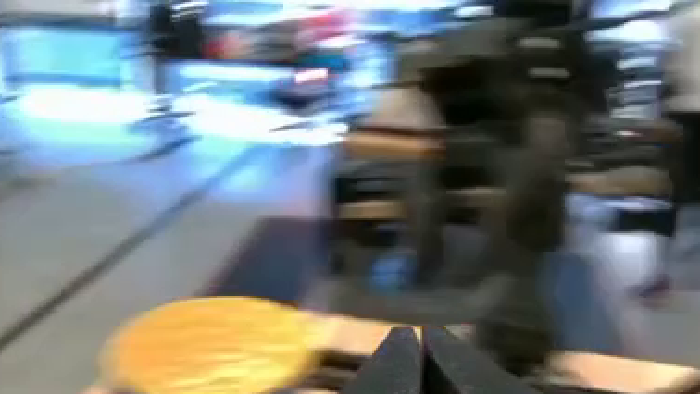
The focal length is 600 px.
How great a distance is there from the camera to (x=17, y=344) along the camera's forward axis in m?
2.238

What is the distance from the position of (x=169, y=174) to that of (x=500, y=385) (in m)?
4.534

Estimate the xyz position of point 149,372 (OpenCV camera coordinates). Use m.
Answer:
(-0.118, 0.104, 0.347)

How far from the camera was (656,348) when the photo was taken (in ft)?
8.068

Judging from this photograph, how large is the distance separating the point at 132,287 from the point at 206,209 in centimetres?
106.4

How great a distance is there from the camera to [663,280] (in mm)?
3007

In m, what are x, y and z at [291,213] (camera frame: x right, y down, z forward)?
(-0.357, 0.108, 3.706)

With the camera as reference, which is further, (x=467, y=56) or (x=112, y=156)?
(x=112, y=156)

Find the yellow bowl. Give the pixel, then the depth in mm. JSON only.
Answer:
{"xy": [215, 356], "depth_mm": 385}

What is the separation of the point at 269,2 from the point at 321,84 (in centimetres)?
72.0

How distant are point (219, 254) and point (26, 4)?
3270 millimetres

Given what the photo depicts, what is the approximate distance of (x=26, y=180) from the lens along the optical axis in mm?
4131

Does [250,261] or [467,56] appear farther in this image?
[250,261]

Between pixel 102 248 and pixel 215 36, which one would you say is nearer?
pixel 102 248

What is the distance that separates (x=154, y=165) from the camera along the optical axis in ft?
15.064

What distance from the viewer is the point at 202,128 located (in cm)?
503.7

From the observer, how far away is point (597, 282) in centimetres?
309.5

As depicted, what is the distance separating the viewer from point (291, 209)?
12.395ft
